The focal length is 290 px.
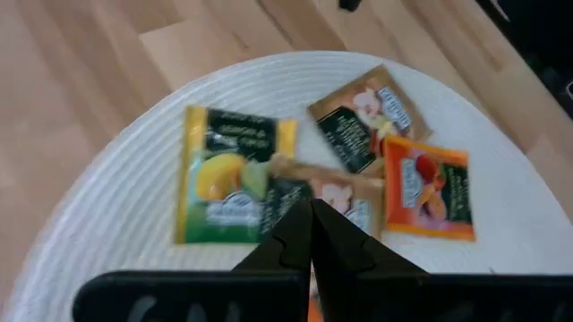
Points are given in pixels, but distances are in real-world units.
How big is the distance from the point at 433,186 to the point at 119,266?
195mm

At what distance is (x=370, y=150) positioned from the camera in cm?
19.6

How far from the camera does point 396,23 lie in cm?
25.1

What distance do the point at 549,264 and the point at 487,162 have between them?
3.35 inches

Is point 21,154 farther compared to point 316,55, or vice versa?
point 316,55

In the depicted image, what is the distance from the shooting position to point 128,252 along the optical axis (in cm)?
14.2

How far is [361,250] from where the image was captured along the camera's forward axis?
0.067 metres

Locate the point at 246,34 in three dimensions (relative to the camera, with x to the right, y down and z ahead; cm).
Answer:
(-3.0, -9.1, 20.3)

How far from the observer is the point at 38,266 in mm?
131

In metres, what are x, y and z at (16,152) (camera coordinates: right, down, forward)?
(-0.136, -0.005, 0.143)

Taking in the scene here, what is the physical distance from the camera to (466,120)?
0.775ft

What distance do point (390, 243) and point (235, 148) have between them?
0.112 m

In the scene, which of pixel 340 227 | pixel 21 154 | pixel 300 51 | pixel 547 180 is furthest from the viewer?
pixel 547 180

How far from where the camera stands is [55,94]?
0.156 meters

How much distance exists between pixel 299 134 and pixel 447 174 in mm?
113

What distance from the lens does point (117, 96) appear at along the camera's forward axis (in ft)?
0.542

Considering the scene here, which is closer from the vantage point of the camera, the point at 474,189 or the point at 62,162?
the point at 62,162

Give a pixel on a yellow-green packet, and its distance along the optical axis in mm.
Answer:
(228, 174), 163 mm
